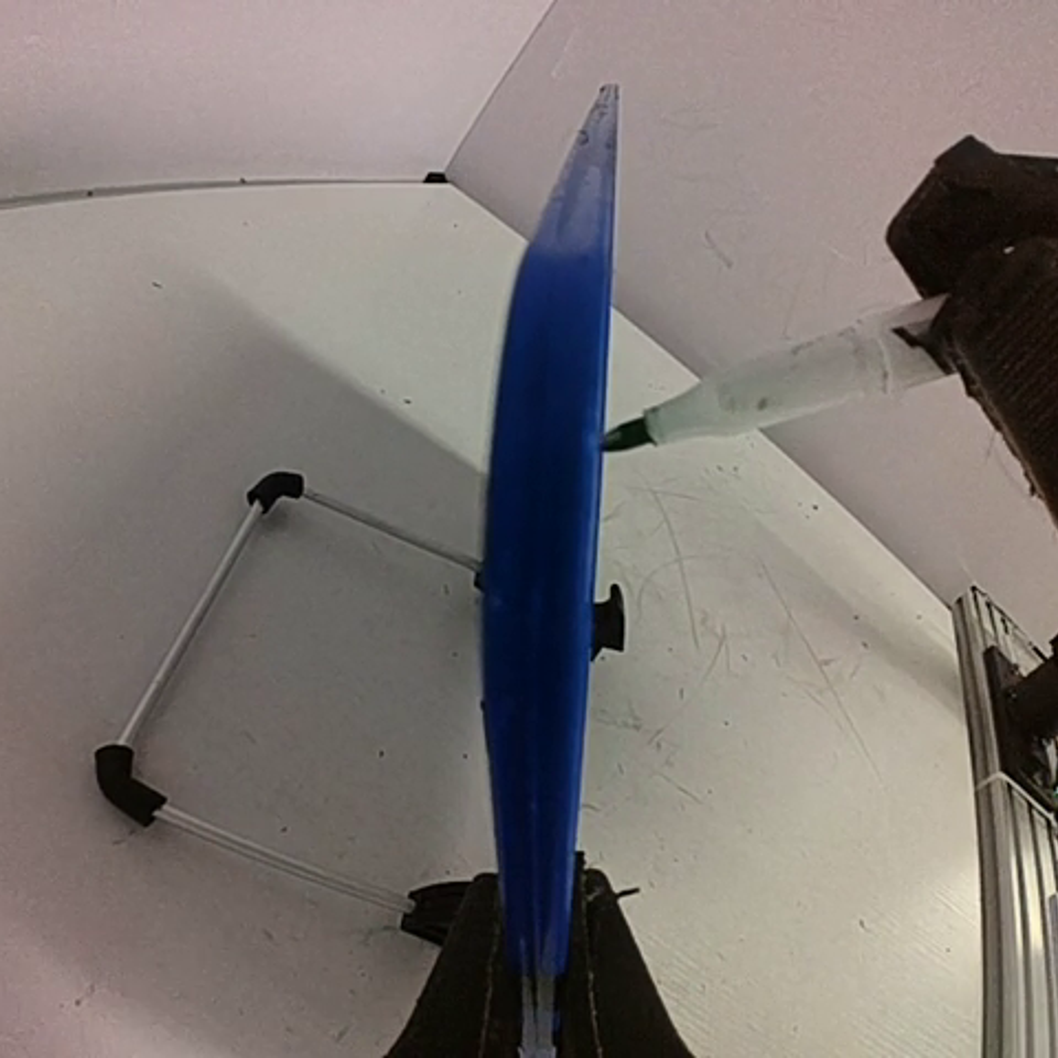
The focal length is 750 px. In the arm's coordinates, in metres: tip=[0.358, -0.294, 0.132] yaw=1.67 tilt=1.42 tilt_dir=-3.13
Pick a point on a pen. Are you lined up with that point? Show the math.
Pen: at (774, 391)
Going straight down, the gripper lands at: (295, 1048)
Error right in the picture ≈ -0.008 m (as if seen from straight overhead; perspective puts the point's pixel right of the landing spot)
Error up in the picture ≈ 0.031 m
Picture right, in the arm's axes = (cos(yaw), sin(yaw)) = (cos(1.67), sin(1.67)) = (-0.099, 0.995)
Picture up, in the arm's axes = (-sin(yaw), cos(yaw)) = (-0.995, -0.099)
Move = error right · picture right + error up · picture up = -0.008 · (-0.099, 0.995) + 0.031 · (-0.995, -0.099) = (-0.030, -0.011) m
New position = tip + move = (0.358, -0.294) + (-0.030, -0.011) = (0.328, -0.305) m
Length of the move = √((-0.030)² + (-0.011)²) = 0.032 m
Lined up (within 0.02 m)? 0.032 ≥ 0.02, so no
